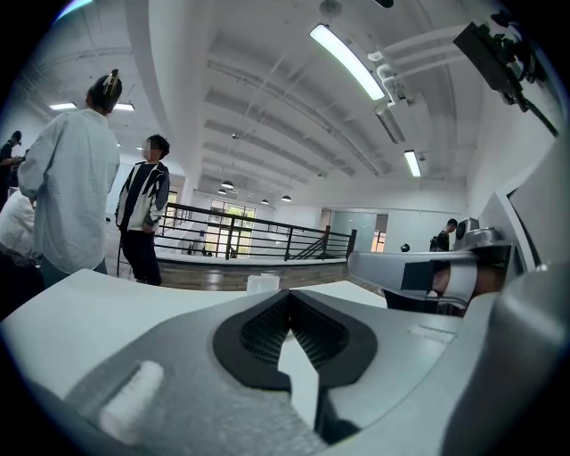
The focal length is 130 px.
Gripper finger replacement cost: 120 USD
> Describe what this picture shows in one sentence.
A fisheye view past a gripper with dark fingers shows a pale tabletop in a large white-walled room, with several people standing around and a railing in the background.
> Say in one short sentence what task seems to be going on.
A gripper is held over a pale tabletop, but the exact task isn't clear.
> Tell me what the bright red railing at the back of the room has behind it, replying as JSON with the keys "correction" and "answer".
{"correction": "The railing is black, not bright red.", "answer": "Bright windows or glass doors can be seen behind it."}
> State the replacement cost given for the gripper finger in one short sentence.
The gripper finger replacement costs 120 USD.
> how far is it the point at x=388, y=161 to the point seen at x=263, y=282
I need it in feet.
15.8
